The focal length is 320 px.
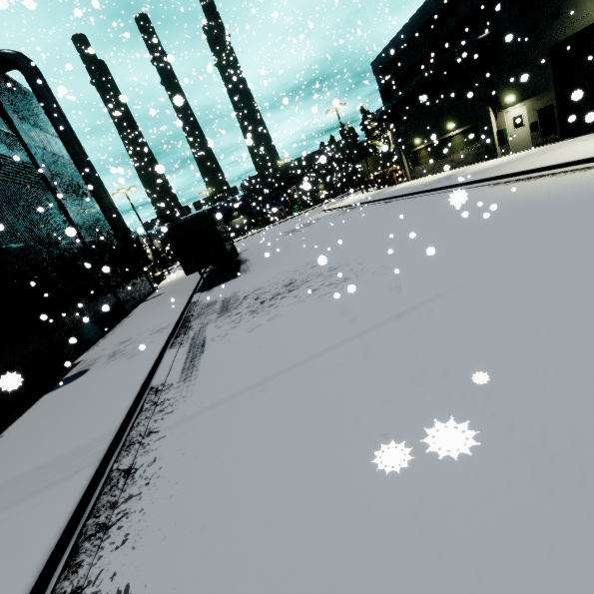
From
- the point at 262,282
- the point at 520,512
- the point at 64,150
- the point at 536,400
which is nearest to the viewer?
the point at 520,512

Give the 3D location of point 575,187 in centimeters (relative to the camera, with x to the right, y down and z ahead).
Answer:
(811, -318, 920)

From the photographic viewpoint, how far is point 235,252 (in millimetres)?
29959

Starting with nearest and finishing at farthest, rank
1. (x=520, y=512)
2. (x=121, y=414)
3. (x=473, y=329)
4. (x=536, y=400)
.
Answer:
(x=520, y=512), (x=536, y=400), (x=473, y=329), (x=121, y=414)

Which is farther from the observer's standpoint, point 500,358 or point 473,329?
point 473,329

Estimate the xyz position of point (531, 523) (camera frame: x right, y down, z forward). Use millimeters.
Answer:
(1684, 1627, 2216)

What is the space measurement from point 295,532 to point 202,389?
406 cm

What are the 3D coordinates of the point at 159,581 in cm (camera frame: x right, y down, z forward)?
(-128, 266, 295)

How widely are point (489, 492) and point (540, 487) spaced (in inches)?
14.3

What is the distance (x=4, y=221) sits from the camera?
43.3ft

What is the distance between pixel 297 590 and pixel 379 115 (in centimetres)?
3424

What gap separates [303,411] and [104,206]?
878 inches

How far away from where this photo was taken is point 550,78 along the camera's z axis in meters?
16.7

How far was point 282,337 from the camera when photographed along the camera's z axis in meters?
7.32

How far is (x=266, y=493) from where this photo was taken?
3392mm

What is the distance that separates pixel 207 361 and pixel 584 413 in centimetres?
694

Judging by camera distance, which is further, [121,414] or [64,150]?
[64,150]

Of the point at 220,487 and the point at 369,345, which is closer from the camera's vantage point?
the point at 220,487

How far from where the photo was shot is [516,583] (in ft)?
6.42

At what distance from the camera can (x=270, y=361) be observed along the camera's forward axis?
639cm

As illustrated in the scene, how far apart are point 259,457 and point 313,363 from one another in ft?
6.57

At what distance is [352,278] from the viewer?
951cm

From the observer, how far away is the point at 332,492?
3.08 meters
